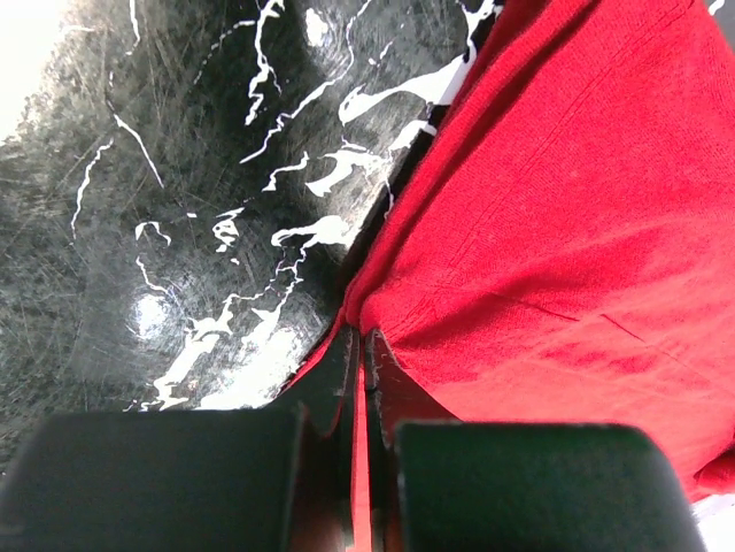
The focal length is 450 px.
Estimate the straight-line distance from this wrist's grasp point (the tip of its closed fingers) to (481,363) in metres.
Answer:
0.051

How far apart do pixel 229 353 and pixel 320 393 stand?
64mm

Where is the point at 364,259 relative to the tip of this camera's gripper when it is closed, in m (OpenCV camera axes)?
(0.001, -0.025, -0.016)

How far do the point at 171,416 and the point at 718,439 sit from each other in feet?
1.579

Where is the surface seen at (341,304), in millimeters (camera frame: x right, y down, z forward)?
(-9, 8, 142)

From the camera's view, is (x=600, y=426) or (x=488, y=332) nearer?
(x=600, y=426)

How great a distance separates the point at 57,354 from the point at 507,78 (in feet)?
0.452

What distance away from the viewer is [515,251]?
141mm

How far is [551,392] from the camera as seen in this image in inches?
8.81

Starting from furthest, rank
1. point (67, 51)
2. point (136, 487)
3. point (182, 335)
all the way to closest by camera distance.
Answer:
point (182, 335), point (67, 51), point (136, 487)

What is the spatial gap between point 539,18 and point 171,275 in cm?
10.6

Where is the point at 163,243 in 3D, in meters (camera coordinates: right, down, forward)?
(-0.051, -0.009, 0.110)

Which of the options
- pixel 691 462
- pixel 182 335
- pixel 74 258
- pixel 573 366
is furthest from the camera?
pixel 691 462

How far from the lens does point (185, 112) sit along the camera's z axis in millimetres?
92

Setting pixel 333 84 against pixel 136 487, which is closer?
pixel 136 487

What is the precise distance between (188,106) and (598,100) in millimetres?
99

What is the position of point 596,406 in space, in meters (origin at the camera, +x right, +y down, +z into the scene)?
(0.130, 0.072, 0.253)

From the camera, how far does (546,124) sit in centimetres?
11.4

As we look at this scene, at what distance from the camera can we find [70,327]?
118 mm

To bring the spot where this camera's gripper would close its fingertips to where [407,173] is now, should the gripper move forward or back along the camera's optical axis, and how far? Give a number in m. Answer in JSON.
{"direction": "back", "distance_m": 0.032}

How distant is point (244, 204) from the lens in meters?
0.109

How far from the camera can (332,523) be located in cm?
6.2

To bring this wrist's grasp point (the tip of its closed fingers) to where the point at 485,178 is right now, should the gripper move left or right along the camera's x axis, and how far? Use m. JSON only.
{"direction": "right", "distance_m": 0.033}

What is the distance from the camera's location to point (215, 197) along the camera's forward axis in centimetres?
10.6

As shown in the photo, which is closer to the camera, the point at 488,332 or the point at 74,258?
the point at 74,258

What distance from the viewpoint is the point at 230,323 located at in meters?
0.134

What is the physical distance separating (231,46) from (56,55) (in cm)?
3.0
